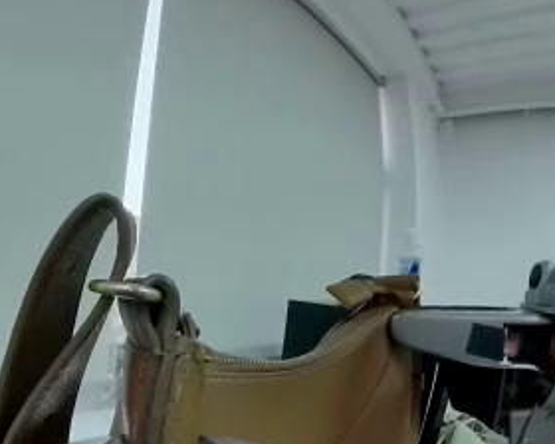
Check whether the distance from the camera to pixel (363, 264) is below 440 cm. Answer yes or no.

Yes.

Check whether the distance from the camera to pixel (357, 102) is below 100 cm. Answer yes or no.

No.

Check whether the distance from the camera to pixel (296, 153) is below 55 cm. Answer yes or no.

No.

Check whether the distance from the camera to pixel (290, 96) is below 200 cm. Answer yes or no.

Yes.

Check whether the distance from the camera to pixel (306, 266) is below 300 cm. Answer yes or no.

Yes.

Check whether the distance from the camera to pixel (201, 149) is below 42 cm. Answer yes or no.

No.

